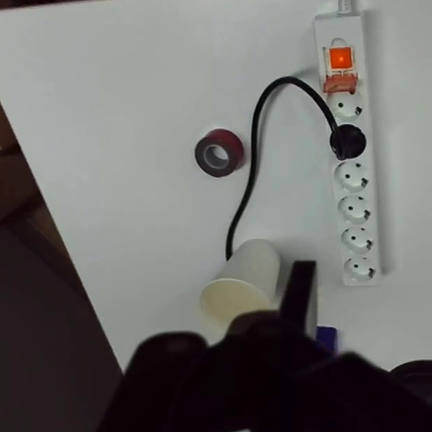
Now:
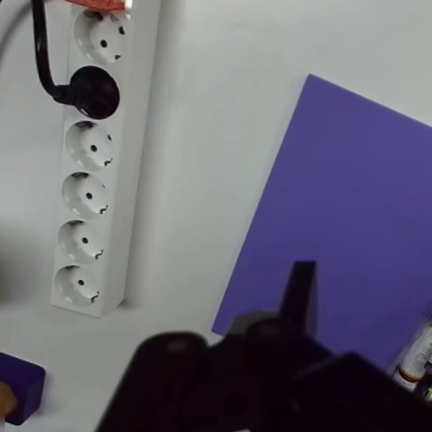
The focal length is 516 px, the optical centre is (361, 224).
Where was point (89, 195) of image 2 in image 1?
[350, 207]
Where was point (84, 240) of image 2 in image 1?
[353, 238]
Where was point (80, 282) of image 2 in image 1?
[355, 266]
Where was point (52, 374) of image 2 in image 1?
[342, 330]
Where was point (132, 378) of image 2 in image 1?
on the gripper
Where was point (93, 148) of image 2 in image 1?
[347, 176]
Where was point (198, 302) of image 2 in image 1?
out of view
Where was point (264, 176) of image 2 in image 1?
out of view
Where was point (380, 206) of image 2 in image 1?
out of view
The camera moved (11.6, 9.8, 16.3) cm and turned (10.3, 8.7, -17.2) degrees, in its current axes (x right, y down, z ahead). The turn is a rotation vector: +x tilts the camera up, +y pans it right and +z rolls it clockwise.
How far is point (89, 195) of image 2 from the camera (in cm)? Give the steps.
Match in image 1: (350, 207)
Lens distortion: small
With the camera's turn undone = (350, 207) rotated by (-10.3, -8.7, 17.2) degrees = (263, 285)
Shift in x = 263 - 89 = 174 px
Pixels from centre = 263 - 361 = -98 px
Depth = (focal length * move right - pixels from centre * move ahead) / shift = (516 * 11.6 - (-98) * 16.3) / 174 = (5985.6 - (-1597.4)) / 174 = 7583 / 174 = 43.6 cm
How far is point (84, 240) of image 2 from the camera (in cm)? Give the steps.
Match in image 1: (353, 238)
Lens distortion: small
With the camera's turn undone = (353, 238) rotated by (-10.3, -8.7, 17.2) degrees = (256, 317)
Shift in x = 256 - 84 = 172 px
Pixels from centre = 256 - 361 = -105 px
Depth = (focal length * move right - pixels from centre * move ahead) / shift = (516 * 11.6 - (-105) * 16.3) / 172 = (5985.6 - (-1711.5)) / 172 = 7697.1 / 172 = 44.8 cm
